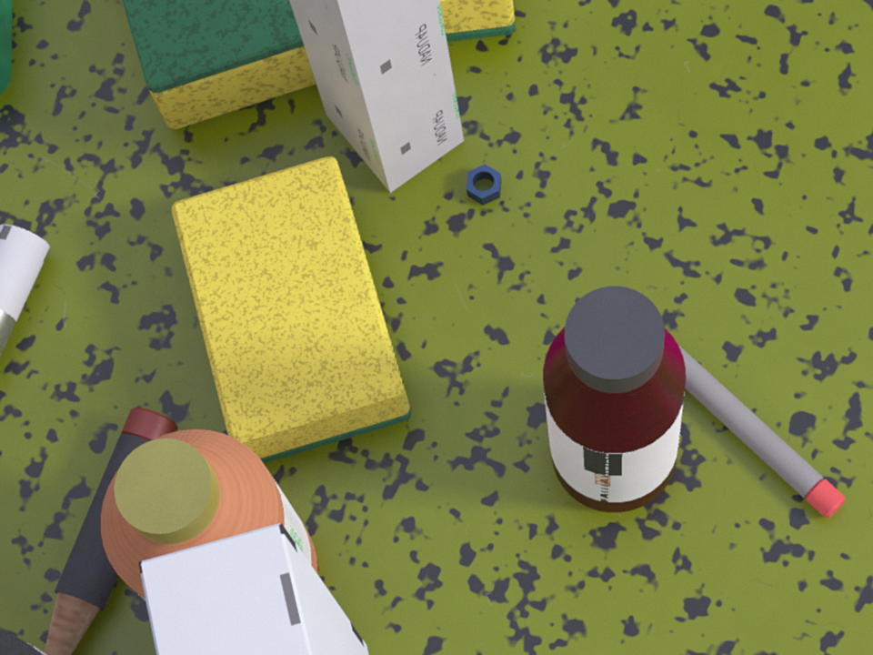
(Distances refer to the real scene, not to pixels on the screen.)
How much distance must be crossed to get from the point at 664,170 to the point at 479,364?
4.17 inches

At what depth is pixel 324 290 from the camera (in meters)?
0.652

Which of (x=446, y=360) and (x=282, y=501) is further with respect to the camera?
(x=446, y=360)

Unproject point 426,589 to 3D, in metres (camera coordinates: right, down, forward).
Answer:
(-0.004, 0.094, 0.643)

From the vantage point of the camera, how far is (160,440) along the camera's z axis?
546 mm

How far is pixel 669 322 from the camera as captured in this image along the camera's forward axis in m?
0.670

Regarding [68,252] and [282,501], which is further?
[68,252]

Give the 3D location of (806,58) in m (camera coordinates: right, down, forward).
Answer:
(0.146, -0.106, 0.703)

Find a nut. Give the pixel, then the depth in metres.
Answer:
[484,175], 0.694 metres

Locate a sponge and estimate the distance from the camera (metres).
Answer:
[290,311], 0.650 metres

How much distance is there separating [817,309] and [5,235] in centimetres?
31.0

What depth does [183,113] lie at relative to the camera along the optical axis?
0.706 metres

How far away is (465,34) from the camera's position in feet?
2.345

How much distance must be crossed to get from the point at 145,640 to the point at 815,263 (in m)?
0.285

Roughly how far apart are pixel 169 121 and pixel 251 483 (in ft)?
0.653

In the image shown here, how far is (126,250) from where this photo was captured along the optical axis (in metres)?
0.701

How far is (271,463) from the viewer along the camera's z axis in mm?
665

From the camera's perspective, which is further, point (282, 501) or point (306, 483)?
point (306, 483)

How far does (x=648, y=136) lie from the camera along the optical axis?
0.698 metres
